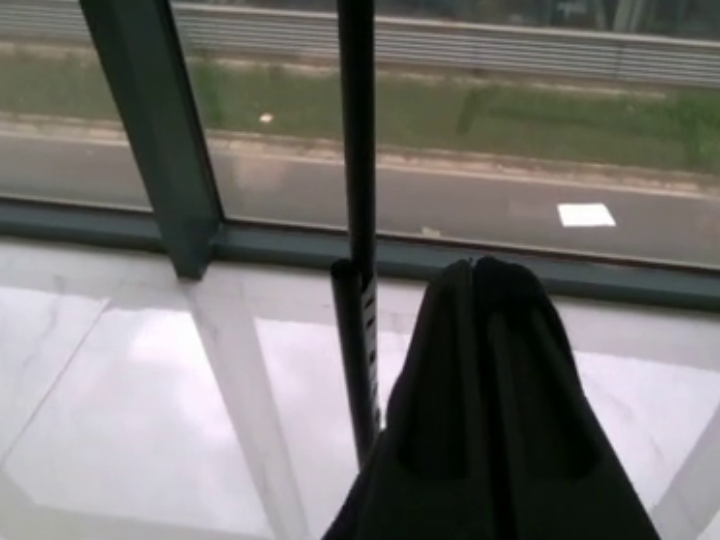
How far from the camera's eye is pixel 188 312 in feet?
4.901

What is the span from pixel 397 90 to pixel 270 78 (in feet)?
0.889

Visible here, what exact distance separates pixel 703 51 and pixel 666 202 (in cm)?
35.9

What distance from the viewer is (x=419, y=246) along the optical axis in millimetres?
1568

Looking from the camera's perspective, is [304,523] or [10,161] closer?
[304,523]

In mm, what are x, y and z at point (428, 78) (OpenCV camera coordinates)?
(140, -384, 1284)

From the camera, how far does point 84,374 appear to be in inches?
54.09

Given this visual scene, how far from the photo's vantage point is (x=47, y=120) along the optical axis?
153.2 centimetres

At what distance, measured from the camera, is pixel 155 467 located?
3.977 ft

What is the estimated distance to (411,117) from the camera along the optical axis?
1.355 m

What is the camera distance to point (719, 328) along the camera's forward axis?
1383 millimetres

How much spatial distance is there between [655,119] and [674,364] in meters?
0.527

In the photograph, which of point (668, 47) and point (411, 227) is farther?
point (411, 227)

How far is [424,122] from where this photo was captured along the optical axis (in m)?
1.359

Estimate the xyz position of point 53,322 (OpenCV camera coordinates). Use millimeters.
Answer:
(-685, 120, 1480)

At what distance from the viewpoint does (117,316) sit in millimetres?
1489

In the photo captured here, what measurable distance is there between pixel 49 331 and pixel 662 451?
1328 millimetres

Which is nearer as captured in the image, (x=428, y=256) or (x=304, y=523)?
(x=304, y=523)

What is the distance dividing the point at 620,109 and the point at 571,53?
0.536ft

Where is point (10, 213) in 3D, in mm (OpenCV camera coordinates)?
(-877, -139, 1681)

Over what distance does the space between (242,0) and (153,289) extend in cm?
68.9
